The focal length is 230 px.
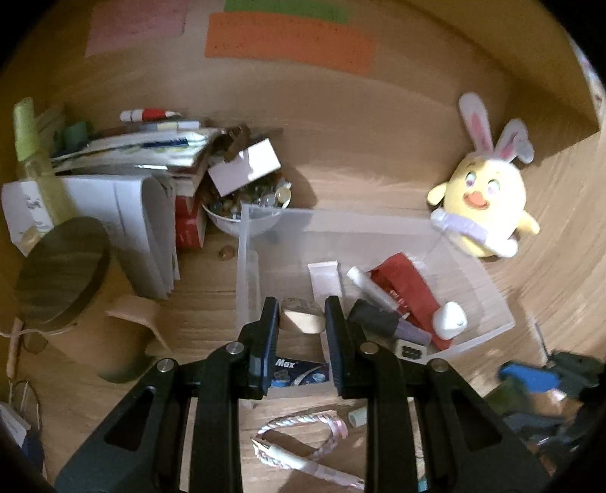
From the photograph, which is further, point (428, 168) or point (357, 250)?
point (428, 168)

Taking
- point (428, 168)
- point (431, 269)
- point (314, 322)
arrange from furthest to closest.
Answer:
point (428, 168) > point (431, 269) > point (314, 322)

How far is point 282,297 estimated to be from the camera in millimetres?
234

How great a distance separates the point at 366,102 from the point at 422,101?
0.323ft

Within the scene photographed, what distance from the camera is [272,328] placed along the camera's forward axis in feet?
0.306

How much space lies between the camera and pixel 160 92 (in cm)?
19.8

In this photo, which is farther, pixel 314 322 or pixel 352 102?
pixel 352 102

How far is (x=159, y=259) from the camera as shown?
0.179m

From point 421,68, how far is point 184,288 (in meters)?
0.423

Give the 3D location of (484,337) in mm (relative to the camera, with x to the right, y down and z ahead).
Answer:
(154, 78, 141)

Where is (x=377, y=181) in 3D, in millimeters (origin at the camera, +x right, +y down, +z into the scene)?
(123, -106, 360)

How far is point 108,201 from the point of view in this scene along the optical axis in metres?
0.125

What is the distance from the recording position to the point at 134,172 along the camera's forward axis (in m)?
0.133

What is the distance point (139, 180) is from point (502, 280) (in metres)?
0.528

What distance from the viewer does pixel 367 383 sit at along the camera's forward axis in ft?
0.215

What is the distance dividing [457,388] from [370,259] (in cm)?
24.4

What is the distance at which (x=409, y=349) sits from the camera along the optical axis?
188 millimetres

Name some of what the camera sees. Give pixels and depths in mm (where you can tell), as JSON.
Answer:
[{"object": "red pouch", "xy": [406, 284], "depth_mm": 241}, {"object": "clear plastic bin", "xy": [473, 288]}, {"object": "tan block", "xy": [303, 321], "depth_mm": 113}, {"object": "braided cable", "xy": [303, 448]}, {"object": "round mirror", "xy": [61, 273]}, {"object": "spray bottle", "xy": [34, 159]}]
